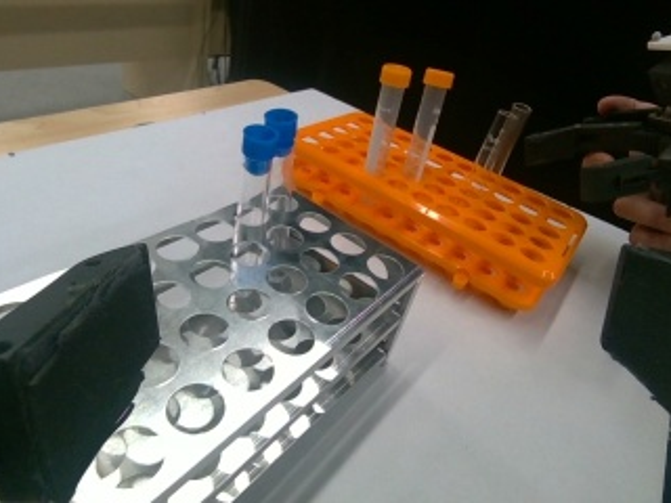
[request] If this photo were printed across a two-page spread, which page would the orange rack near [483, 229] be on, right or left?
[reply] right
[request] With the gripper at the image centre, which of its sides is less likely to bump the orange rack near [483, 229], left or right?
[reply] left
